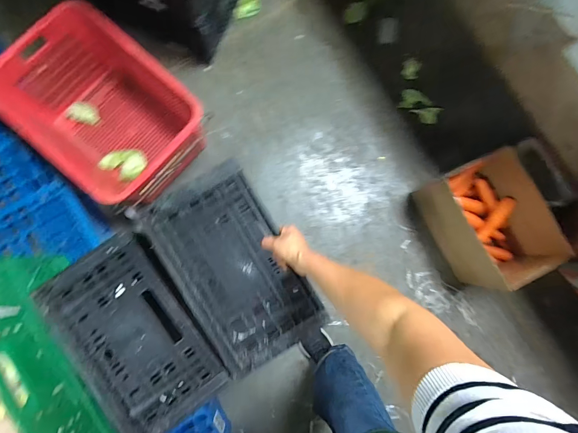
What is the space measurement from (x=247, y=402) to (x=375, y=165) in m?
1.053

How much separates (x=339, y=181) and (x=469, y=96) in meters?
0.725

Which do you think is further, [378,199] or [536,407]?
[378,199]

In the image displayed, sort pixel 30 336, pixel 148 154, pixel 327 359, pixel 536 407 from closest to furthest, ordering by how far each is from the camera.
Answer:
pixel 536 407 < pixel 30 336 < pixel 327 359 < pixel 148 154

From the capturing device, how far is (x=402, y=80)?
1337mm

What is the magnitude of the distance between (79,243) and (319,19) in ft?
4.182

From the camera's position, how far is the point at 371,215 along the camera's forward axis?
4.169 ft

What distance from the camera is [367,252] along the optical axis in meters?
1.241

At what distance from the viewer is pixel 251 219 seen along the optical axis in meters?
0.637

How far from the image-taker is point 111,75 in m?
1.240

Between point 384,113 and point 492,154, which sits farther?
point 384,113

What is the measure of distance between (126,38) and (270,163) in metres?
0.619

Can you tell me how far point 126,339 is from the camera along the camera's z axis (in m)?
0.648

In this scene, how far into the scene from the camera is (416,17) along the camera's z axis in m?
1.449

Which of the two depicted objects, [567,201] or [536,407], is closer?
[536,407]

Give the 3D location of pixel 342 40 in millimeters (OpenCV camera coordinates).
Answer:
(228, -744, 1329)

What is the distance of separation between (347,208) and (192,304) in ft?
2.669

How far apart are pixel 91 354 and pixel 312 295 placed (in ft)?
1.499

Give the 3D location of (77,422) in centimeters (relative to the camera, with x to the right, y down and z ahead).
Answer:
(-50.0, 48.8, 74.3)

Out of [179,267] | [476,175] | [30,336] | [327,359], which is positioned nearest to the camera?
[179,267]

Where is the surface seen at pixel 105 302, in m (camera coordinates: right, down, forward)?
(-0.378, 0.178, 0.648)

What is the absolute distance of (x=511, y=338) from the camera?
1280 mm

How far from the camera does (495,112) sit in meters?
1.316
